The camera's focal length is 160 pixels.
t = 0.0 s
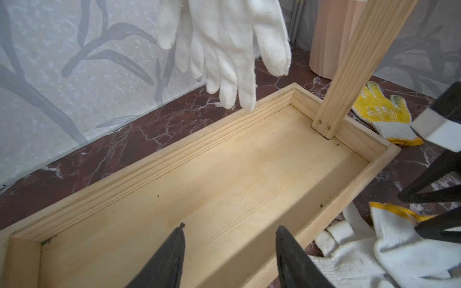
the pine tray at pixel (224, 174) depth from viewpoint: 12.1 inches
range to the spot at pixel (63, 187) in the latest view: 12.1 inches
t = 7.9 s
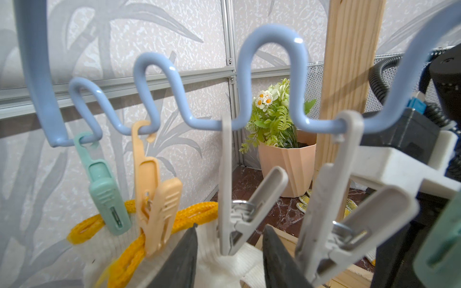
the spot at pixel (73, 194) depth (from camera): 10.8 inches
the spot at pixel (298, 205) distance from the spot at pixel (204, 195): 12.5 inches
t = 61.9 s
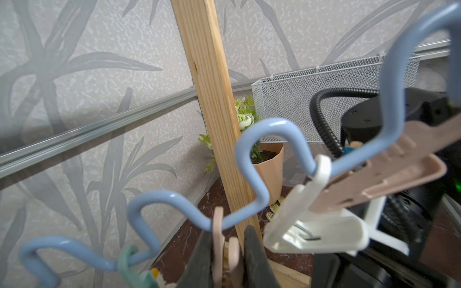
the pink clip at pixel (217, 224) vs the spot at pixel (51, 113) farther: the spot at pixel (51, 113)
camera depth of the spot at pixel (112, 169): 16.4 inches
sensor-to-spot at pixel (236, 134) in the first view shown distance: 14.4 inches
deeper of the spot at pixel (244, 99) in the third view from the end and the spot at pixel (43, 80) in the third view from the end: the spot at pixel (43, 80) in the third view from the end
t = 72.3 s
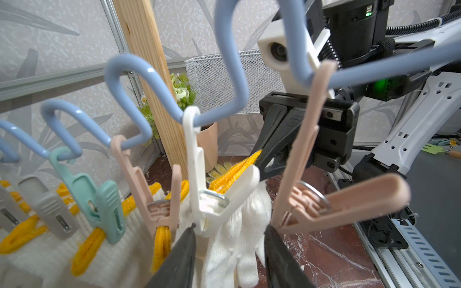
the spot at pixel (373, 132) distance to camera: 26.0 inches
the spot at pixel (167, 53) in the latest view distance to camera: 24.2 inches
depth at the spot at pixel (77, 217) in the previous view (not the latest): 14.1 inches
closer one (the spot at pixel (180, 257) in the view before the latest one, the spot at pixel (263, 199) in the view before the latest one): the spot at pixel (263, 199) in the view before the latest one
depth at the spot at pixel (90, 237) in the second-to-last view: 14.9 inches
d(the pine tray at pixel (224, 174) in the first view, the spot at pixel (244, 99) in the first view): 5.9 inches
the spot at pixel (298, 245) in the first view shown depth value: 3.0 inches
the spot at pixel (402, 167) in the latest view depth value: 13.2 inches
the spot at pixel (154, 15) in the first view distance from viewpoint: 14.1 inches
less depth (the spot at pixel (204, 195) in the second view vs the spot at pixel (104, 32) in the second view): the spot at pixel (104, 32) in the second view
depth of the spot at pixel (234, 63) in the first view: 7.5 inches
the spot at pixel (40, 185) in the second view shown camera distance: 9.4 inches
